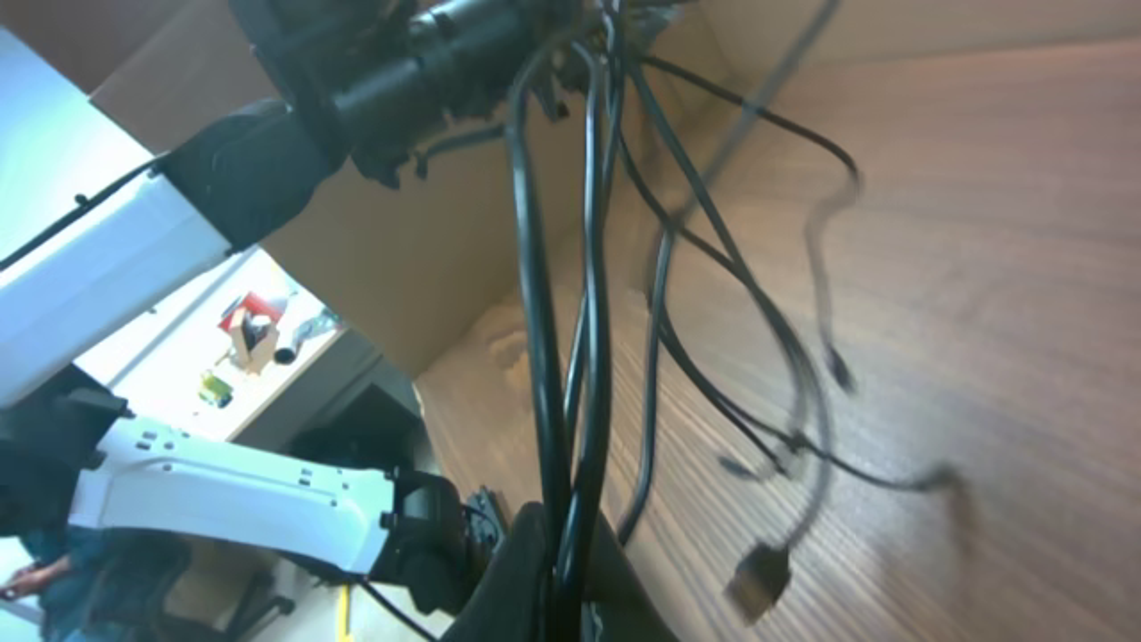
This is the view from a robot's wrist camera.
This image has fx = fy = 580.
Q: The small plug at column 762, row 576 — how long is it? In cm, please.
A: My estimate is 5.3 cm.
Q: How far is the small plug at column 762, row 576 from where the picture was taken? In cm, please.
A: That's 40.8 cm.
